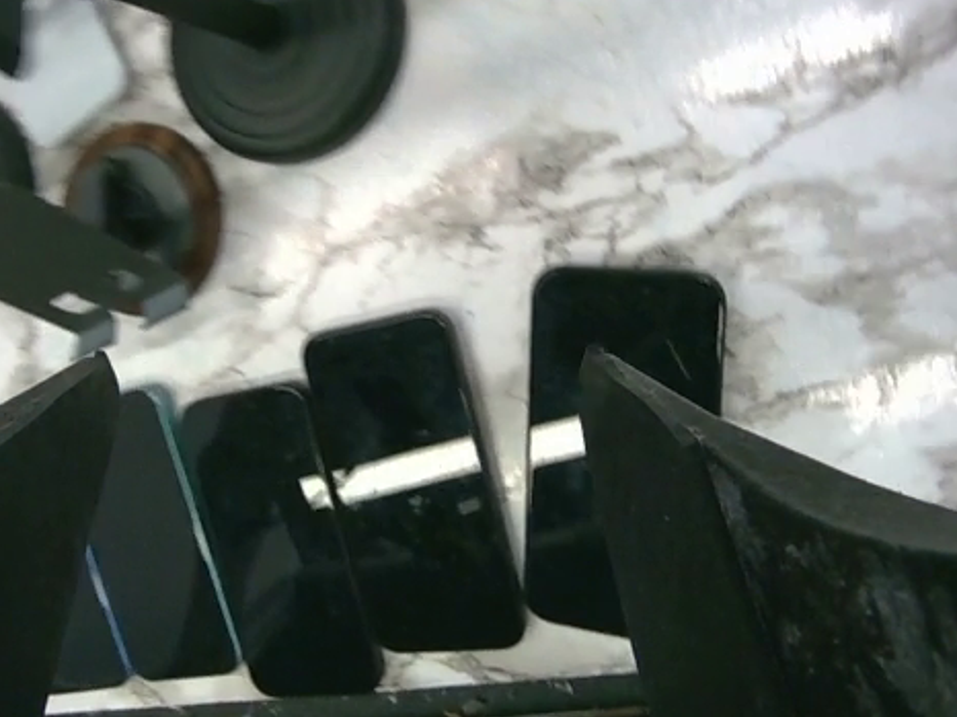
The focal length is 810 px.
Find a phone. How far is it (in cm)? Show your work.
Location: (389, 387)
Endpoints: (370, 323), (454, 650)
Size in the image = √((454 - 370)² + (650 - 323)²) = 338 px
Real size ≈ 14.5 cm
Distance from the camera = focal length × real size / size in the image = 810 × 14.5 / 338 = 34.7 cm
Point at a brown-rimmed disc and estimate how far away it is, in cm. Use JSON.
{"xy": [142, 183], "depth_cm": 38.1}
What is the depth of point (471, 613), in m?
0.340
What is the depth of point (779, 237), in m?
0.291
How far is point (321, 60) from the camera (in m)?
0.340
